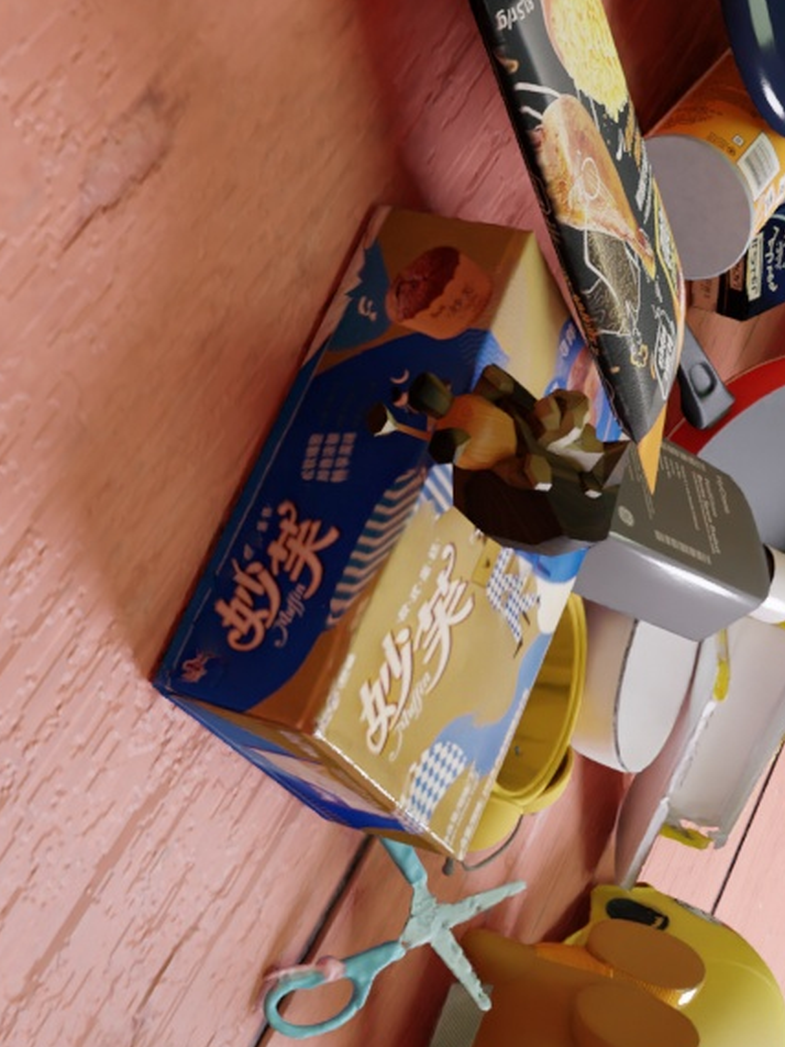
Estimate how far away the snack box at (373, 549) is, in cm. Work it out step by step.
Endpoints: (534, 235), (282, 789)
Real size: about 23.5 cm
Apparent size = sqrt((534 - 282)^2 + (789 - 235)^2) = 609 px
Focal length: about 1680 px
Distance = focal length * real size / apparent size = 1680 * 23.5 / 609 = 64.8 cm
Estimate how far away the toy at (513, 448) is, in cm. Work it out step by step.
Endpoints: (424, 372), (603, 540)
Real size: about 8.1 cm
Apparent size = sqrt((603 - 424)^2 + (540 - 372)^2) = 245 px
Distance = focal length * real size / apparent size = 1680 * 8.1 / 245 = 55.5 cm
